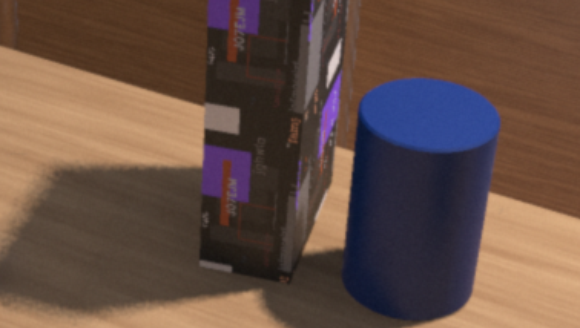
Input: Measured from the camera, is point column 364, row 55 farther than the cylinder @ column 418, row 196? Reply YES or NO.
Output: YES
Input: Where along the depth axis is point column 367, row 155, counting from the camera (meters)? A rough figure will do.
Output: Roughly 0.60 m from the viewpoint.
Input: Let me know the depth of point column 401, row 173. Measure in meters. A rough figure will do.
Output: The camera is 0.59 m from point column 401, row 173.
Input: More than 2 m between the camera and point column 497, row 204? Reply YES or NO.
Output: NO
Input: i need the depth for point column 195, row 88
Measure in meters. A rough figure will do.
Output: 2.12 m.
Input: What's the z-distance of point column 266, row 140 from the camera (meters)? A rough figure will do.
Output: About 0.61 m.
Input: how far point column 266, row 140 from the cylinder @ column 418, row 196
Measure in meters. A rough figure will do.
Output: Straight line: 0.07 m.
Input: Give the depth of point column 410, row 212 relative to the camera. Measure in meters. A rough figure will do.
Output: Its depth is about 0.60 m.
